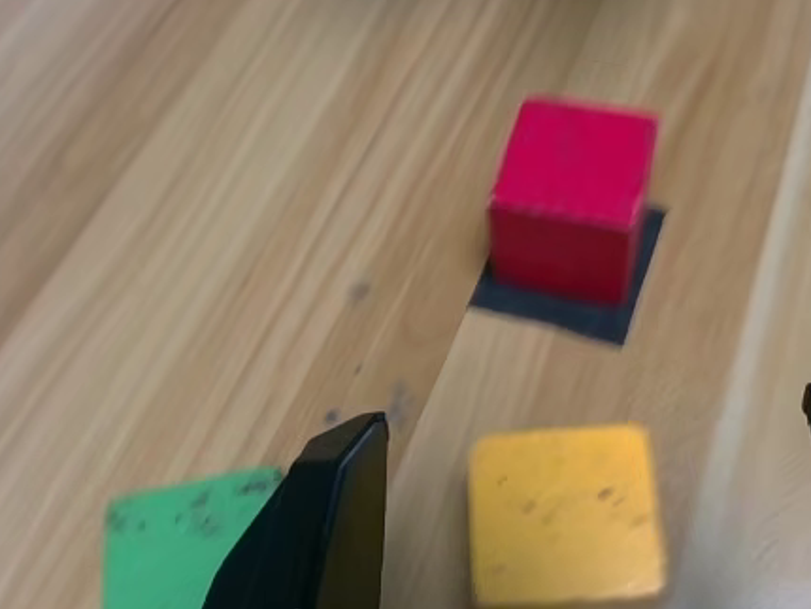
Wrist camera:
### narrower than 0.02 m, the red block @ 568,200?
no

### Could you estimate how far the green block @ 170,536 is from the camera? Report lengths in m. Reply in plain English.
The camera is separated from the green block @ 170,536 by 0.162 m.

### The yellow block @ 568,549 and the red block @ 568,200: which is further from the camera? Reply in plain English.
Of the yellow block @ 568,549 and the red block @ 568,200, the one with the larger depth is the red block.

